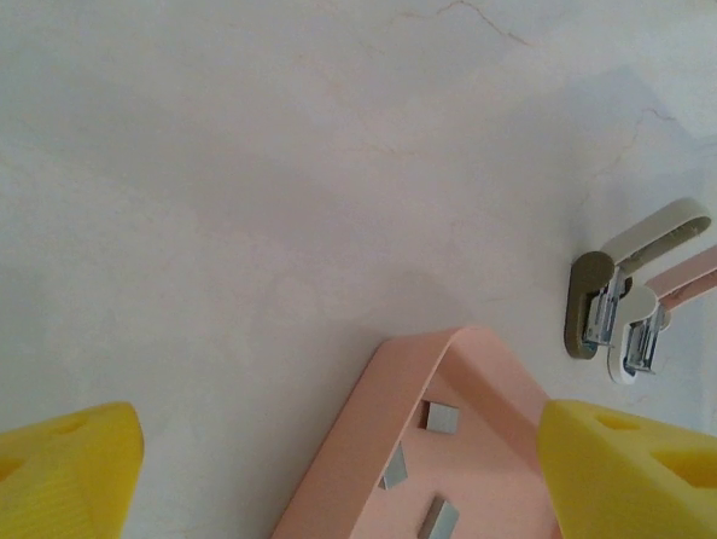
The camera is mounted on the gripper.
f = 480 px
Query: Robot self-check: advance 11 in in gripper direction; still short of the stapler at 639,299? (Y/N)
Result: N
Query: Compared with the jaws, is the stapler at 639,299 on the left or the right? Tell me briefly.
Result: Measured against the claw, the stapler at 639,299 lies right.
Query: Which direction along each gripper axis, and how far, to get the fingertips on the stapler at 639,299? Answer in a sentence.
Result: Go 8.2 in to the right, 3.9 in down and 8.3 in forward.
